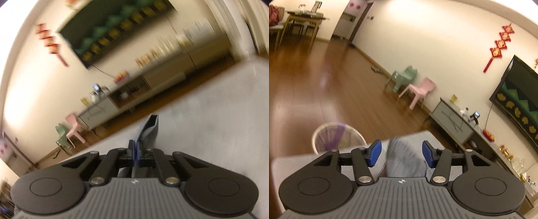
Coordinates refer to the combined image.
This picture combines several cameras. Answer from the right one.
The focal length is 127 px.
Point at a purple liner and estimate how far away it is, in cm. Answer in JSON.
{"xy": [338, 136], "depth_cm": 62.1}
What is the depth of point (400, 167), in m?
0.368
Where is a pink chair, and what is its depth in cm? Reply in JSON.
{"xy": [420, 91], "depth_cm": 212.5}
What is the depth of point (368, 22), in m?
3.534
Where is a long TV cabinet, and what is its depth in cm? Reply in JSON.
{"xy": [454, 121], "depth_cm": 155.7}
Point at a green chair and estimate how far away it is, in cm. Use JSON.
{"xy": [403, 77], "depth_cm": 225.4}
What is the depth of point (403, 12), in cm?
248.9
